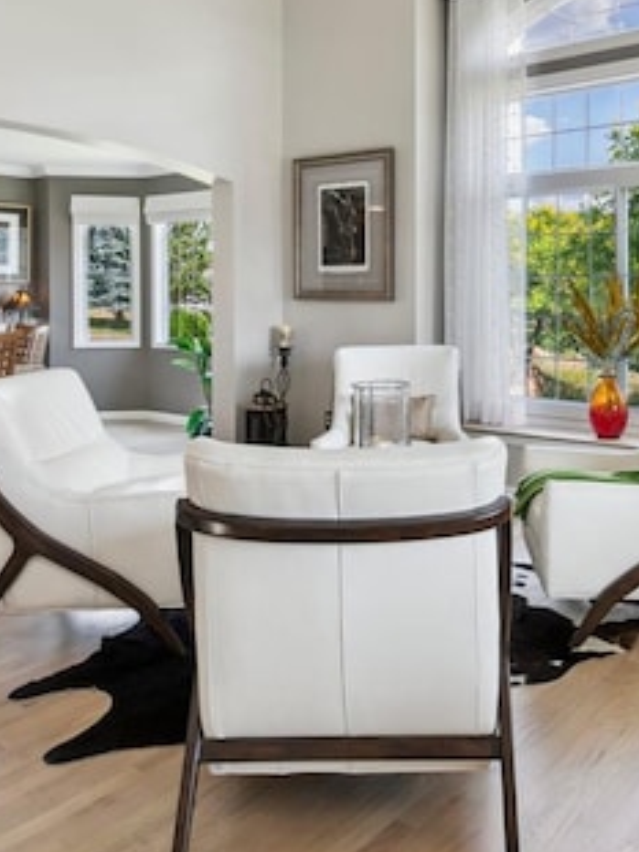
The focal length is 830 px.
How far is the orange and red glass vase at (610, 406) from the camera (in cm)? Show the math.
Edges: (608, 373), (607, 440)
Real size ≈ 34.9 cm
Apparent size = √((608 − 607)² + (440 − 373)²) = 67 px
Depth = focal length × real size ÷ apparent size = 830 × 34.9 ÷ 67 = 432.3 cm
